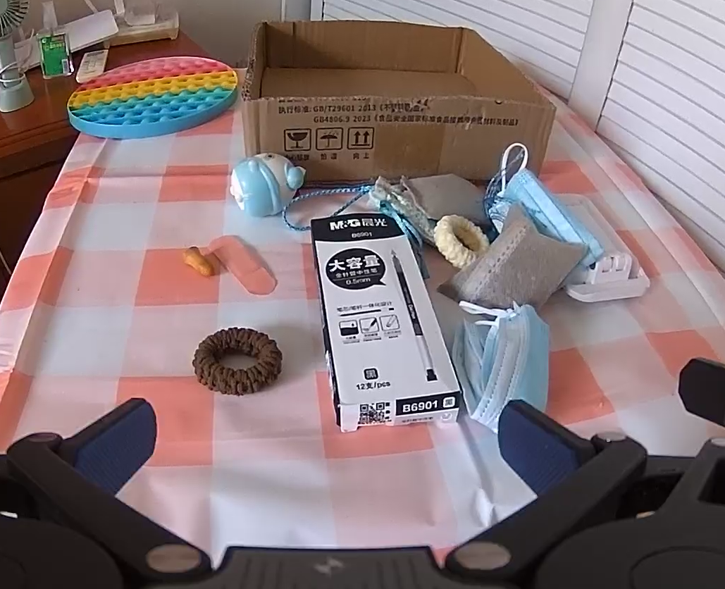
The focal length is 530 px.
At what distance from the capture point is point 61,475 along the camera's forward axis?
74 mm

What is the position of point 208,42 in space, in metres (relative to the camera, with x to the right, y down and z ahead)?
(-0.339, -0.566, 1.046)

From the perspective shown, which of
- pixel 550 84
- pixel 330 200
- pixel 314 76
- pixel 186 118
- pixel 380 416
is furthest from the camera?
pixel 550 84

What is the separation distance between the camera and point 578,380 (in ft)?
0.971

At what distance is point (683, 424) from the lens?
0.887 feet

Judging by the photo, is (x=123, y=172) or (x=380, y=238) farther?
(x=123, y=172)

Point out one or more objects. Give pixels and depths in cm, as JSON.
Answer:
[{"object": "black-and-white pen box", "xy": [388, 321], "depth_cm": 29.2}, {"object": "brown scrunchie", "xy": [237, 361], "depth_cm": 28.9}]

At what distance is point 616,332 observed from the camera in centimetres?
32.6

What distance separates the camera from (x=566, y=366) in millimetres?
304

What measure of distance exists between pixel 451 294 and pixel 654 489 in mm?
262

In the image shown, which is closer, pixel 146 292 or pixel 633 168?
pixel 146 292

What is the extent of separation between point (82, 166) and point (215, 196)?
0.461ft

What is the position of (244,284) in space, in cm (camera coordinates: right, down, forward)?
(-7.6, -0.6, 33.4)

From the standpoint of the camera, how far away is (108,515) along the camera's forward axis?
0.066m

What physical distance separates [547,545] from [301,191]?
37.7 cm

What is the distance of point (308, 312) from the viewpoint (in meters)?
0.324

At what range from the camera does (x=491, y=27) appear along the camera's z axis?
2.346 ft

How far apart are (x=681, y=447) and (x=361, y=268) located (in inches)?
8.90
